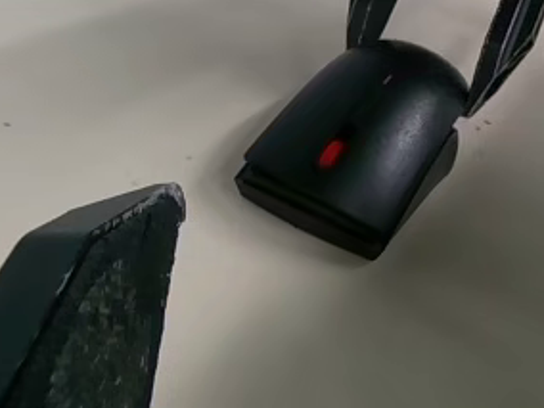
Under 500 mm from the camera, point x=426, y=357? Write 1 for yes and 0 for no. 1
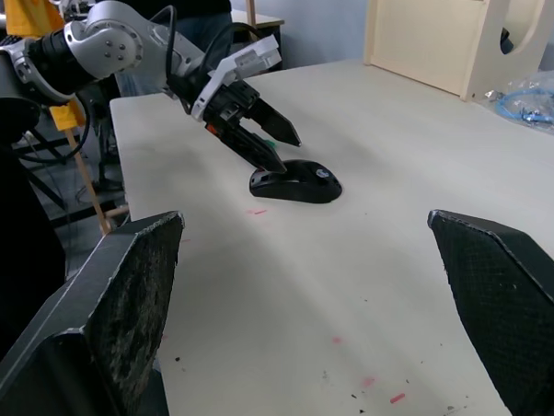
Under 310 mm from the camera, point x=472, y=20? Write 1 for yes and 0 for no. 0
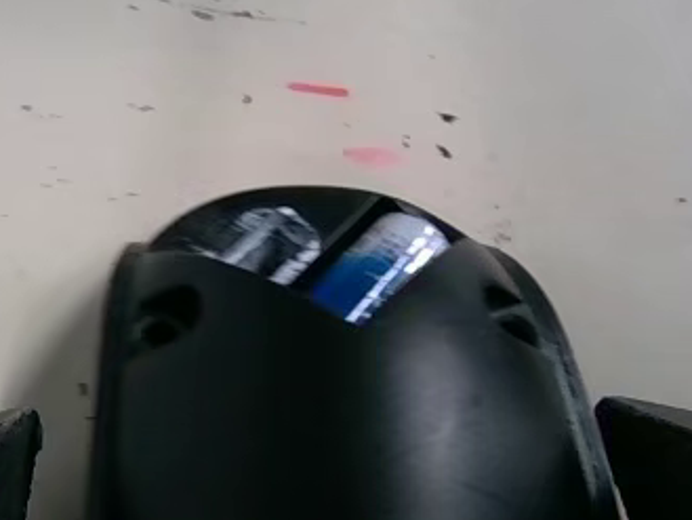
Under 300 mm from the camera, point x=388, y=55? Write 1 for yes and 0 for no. 1
